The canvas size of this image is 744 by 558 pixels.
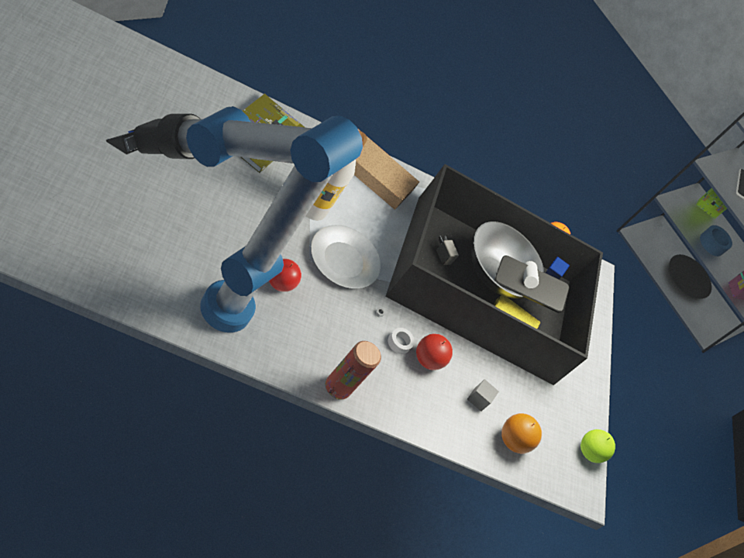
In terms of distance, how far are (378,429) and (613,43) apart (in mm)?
3318

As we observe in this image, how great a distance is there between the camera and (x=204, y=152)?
153.1 centimetres

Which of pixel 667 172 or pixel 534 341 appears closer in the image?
pixel 534 341

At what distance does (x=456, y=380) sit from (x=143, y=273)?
2.072ft

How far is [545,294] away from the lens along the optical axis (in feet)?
6.61

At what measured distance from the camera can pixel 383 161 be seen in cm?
211.1

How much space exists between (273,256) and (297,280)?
0.23 meters

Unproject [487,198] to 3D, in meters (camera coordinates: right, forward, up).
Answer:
(0.247, 2.093, 0.173)

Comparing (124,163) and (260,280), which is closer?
(260,280)

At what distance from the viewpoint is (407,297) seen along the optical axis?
1.94 meters

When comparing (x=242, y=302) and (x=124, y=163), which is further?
(x=124, y=163)

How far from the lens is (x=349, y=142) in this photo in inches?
55.43

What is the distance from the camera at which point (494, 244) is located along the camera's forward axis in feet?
6.93

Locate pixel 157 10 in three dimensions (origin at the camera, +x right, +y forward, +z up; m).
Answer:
(-0.729, 3.337, 0.913)

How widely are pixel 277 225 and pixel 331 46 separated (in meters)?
2.30

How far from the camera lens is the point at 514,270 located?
2021mm

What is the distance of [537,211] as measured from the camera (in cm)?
369.4
